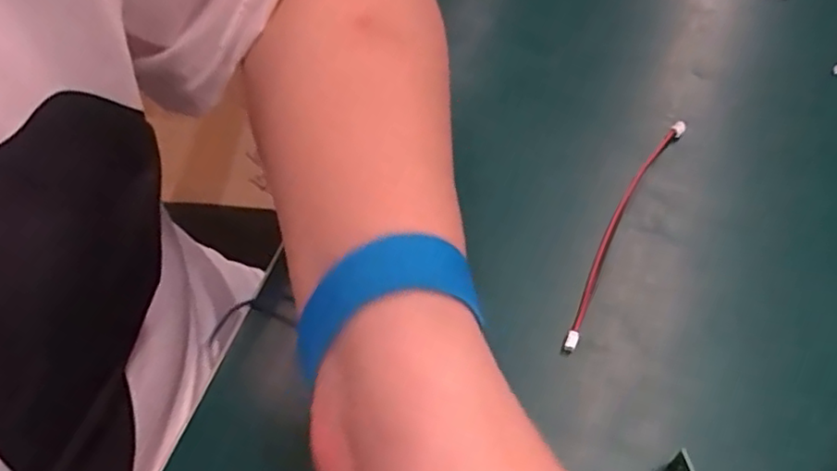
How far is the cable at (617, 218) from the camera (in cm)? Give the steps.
Edges: (679, 120), (561, 352)
True size ≈ 11.5 cm
Apparent size = √((679 - 561)² + (352 - 120)²) = 260 px
Focal length ≈ 640 px
Depth = focal length · true size / apparent size = 640 · 11.5 / 260 = 28.3 cm
